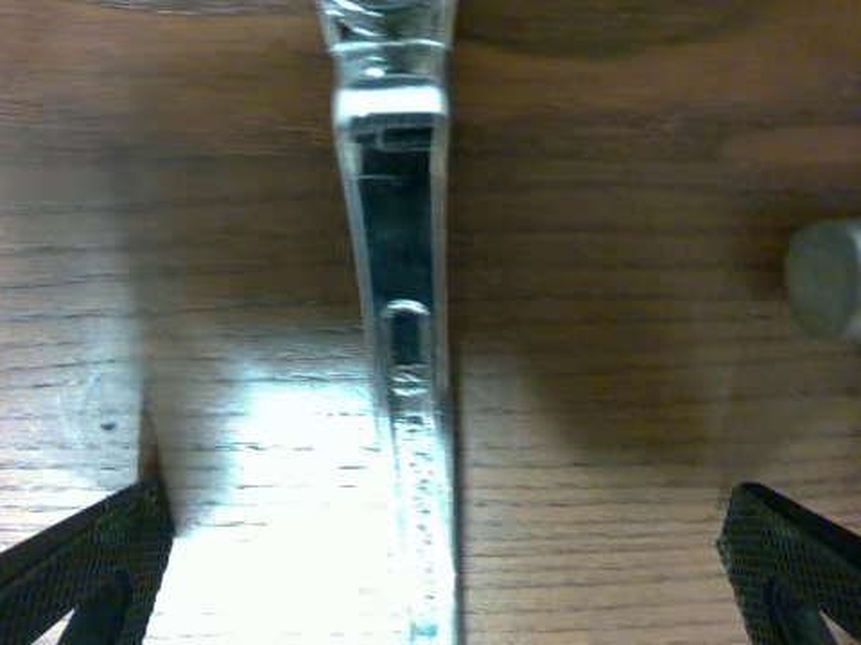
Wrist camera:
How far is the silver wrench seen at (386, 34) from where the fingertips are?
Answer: It measures 2.9 inches.
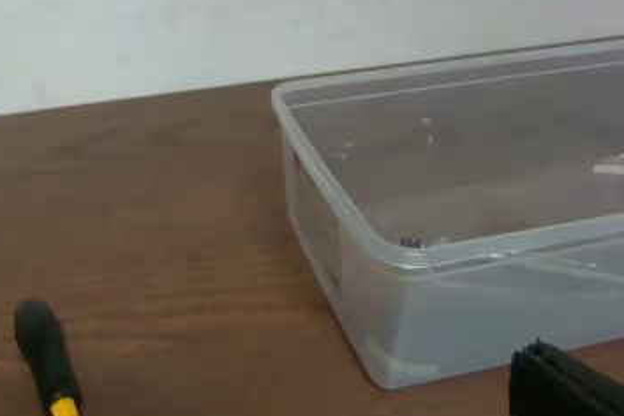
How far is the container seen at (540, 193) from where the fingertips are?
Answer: It measures 15.7 inches.
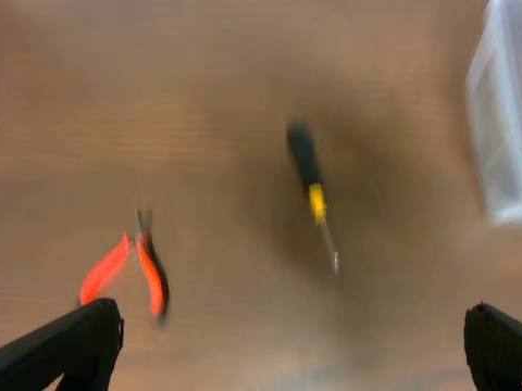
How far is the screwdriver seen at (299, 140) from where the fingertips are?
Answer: It measures 11.4 inches.
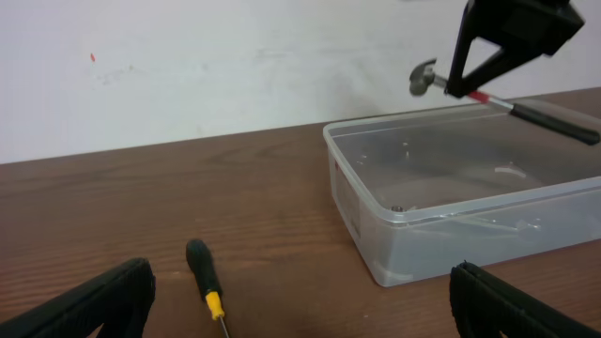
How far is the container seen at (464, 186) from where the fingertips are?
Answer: It measures 15.3 inches.
